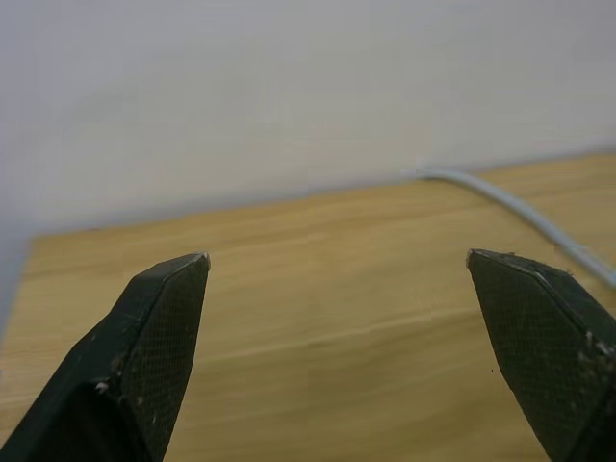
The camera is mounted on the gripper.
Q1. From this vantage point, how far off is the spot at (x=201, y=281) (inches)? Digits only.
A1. 3.7

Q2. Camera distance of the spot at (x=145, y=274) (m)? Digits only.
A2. 0.079

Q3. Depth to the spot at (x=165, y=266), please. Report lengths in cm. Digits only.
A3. 8.6

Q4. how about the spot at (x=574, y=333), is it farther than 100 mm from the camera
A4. No.

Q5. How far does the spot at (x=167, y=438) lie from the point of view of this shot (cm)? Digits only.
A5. 7.2

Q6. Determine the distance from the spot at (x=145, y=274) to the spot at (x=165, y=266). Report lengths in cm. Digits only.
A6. 0.7

